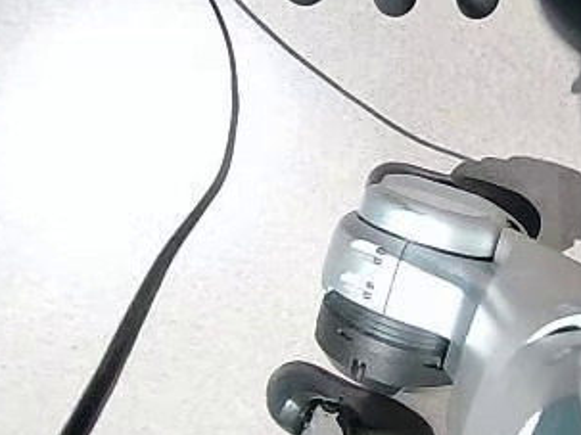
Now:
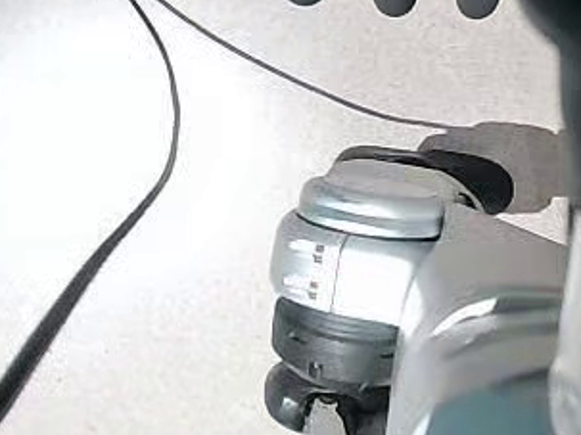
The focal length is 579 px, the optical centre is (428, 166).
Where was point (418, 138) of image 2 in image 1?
[453, 164]
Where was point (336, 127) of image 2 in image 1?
[376, 141]
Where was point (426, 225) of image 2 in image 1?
[481, 243]
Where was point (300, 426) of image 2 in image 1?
[298, 430]
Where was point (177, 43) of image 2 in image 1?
[243, 40]
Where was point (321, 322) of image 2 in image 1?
[370, 323]
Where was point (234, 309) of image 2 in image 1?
[251, 304]
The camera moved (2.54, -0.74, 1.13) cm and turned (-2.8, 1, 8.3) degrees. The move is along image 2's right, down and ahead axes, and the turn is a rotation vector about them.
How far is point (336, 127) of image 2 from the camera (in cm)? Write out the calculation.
In image 1: (376, 141)
Lens distortion: small
With the camera's turn undone = (376, 141) rotated by (2.8, -1, -8.3) degrees = (361, 121)
Shift in x = 361 - 336 = 25 px
Pixels from centre = 361 - 428 = -67 px
Depth = (focal length × move right - pixels from centre × move ahead) / shift = (579 × 2.54 - (-67) × 1.13) / 25 = (1470.66 - (-75.71)) / 25 = 1546.37 / 25 = 61.9 cm
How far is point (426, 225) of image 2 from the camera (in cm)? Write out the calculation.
In image 1: (481, 243)
Lens distortion: small
With the camera's turn undone = (481, 243) rotated by (2.8, -1, -8.3) degrees = (479, 207)
Shift in x = 479 - 426 = 53 px
Pixels from centre = 479 - 428 = 51 px
Depth = (focal length × move right - pixels from centre × move ahead) / shift = (579 × 2.54 - 51 × 1.13) / 53 = (1470.66 - 57.63) / 53 = 1413.03 / 53 = 26.7 cm
